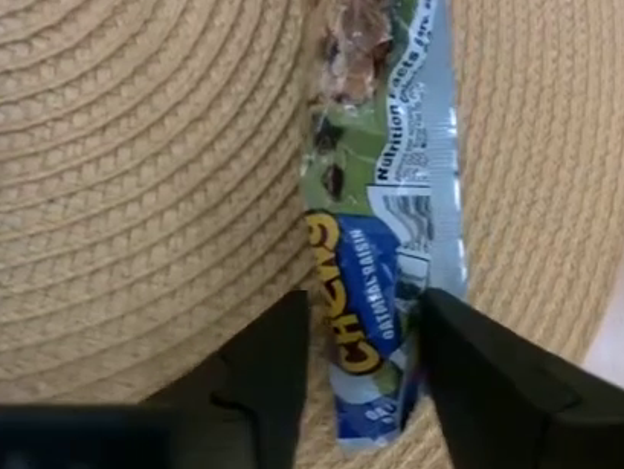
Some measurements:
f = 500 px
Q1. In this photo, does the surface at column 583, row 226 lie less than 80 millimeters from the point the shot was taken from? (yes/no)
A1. No.

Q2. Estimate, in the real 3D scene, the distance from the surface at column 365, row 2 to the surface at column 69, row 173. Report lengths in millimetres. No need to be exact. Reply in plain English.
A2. Straight-line distance, the surface at column 365, row 2 to the surface at column 69, row 173: 71 millimeters.

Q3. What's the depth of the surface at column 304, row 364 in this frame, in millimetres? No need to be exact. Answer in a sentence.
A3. The surface at column 304, row 364 lies at roughly 92 millimeters from the camera.

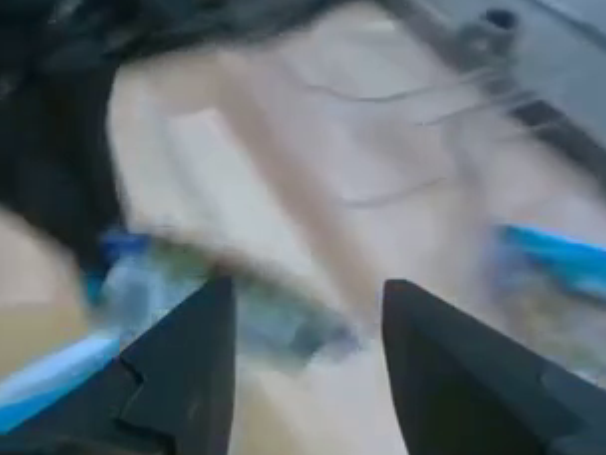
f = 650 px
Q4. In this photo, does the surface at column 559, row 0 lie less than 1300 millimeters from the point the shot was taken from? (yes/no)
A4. No.

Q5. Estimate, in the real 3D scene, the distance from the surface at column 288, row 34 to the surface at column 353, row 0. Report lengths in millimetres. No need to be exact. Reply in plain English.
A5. Straight-line distance, the surface at column 288, row 34 to the surface at column 353, row 0: 98 millimeters.

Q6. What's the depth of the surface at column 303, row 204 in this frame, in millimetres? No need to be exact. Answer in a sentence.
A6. The surface at column 303, row 204 lies at roughly 498 millimeters from the camera.

